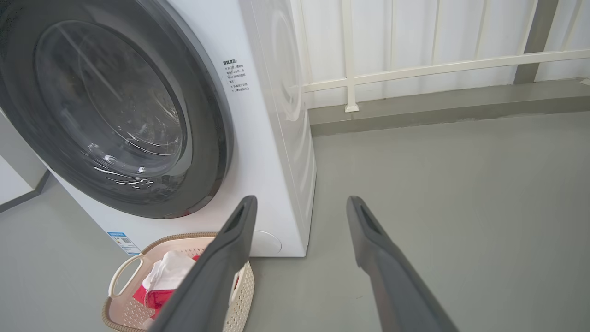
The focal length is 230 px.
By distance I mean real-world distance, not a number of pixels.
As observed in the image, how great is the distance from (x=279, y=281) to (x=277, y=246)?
3.48 inches

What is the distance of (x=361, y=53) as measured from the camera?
3.753ft

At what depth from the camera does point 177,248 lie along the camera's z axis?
1.981 feet

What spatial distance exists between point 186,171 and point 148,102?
146 mm

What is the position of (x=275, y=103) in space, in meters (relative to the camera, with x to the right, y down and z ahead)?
(-0.033, -0.145, 0.423)

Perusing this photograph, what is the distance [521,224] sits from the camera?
569mm

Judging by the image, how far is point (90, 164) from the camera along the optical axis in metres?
0.50

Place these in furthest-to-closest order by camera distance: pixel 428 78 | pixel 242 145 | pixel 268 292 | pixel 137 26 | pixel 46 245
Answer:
pixel 428 78, pixel 46 245, pixel 268 292, pixel 242 145, pixel 137 26

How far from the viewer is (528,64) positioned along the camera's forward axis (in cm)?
104.7

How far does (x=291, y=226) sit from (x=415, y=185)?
504mm

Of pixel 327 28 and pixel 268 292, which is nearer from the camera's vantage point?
pixel 268 292

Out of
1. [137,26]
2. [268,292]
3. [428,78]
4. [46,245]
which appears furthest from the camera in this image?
[428,78]

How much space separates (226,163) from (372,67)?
108.6 centimetres

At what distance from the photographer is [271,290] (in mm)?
565

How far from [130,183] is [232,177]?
245 mm

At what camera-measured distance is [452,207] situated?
668 millimetres

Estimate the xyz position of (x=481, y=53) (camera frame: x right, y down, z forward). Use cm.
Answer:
(91.1, -61.8, 105.8)

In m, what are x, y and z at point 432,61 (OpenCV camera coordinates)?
(0.683, -0.590, 1.095)

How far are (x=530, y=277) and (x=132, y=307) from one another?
883mm

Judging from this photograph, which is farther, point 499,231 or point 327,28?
point 327,28

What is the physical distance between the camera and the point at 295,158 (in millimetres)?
556

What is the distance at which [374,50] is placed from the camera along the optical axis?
1125mm

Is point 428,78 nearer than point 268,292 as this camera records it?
No
